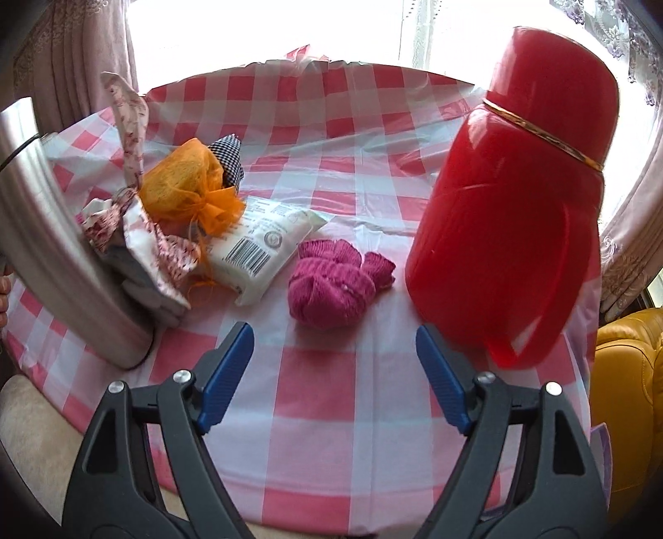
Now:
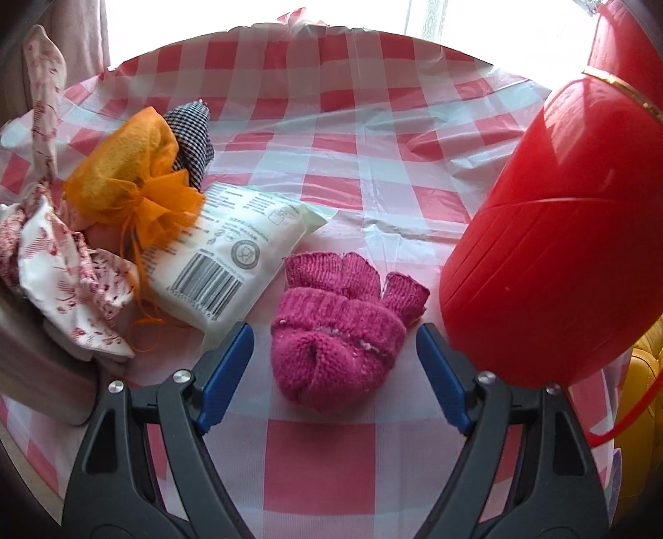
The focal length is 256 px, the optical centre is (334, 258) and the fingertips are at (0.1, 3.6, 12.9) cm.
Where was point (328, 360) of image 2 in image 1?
[319, 287]
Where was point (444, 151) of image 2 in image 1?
[425, 166]
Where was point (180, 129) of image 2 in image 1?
[222, 157]
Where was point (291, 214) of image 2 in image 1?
[302, 216]
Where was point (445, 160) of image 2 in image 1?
[426, 174]
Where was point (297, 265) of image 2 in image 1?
[306, 247]
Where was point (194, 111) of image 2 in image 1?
[230, 143]
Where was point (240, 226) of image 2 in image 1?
[269, 223]
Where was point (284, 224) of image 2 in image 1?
[298, 223]
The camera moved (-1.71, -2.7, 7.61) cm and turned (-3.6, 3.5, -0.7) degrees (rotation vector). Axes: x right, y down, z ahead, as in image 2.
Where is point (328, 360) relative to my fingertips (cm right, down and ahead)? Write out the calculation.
In image 1: (319, 287)
Lens distortion: small
Without the rotation = (319, 287) rotated by (3.6, -3.5, 0.7) degrees = (303, 271)
Disparity in y = 271 - 360 = -89 px
Pixels from centre = 271 - 258 = 13 px
Depth = (focal length × move down - pixels from centre × move ahead) / disparity = (256 × (-2.7) - 13 × 7.61) / (-89) = (-691.2 - 98.93) / (-89) = -790.13 / (-89) = 8.9 cm
Right of the camera ≈ -0.2 cm
Down from the camera ≈ 3.8 cm
Offset = (right, down, depth) - fingertips = (-0.2, 3.8, 8.9) - (0.1, 3.6, 12.9) = (-0.3, 0.2, -4.0) cm
Between the fingers? maybe
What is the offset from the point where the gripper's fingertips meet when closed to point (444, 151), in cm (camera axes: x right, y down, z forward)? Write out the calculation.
In image 1: (425, 166)
Lens distortion: too large to triangulate
Depth by eye ≈ 27.8 cm
Right of the camera ≈ 13.6 cm
Down from the camera ≈ -13.4 cm
Offset = (right, down, depth) - fingertips = (13.6, -13.4, 27.8) - (0.1, 3.6, 12.9) = (13.5, -17.0, 14.9) cm
Between the fingers? no
